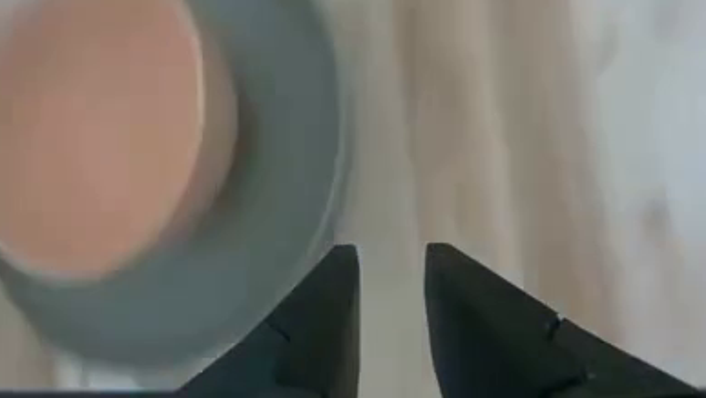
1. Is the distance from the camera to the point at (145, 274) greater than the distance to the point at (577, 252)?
yes
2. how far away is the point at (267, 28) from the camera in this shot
31.4 cm
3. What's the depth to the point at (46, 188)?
30.5 cm
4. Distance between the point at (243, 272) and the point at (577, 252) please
16.3 cm
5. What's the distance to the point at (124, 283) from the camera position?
34.0 cm
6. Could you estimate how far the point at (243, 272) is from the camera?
30.9 cm
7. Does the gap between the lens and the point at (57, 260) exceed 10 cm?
yes
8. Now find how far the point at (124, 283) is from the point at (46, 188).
7.1 cm
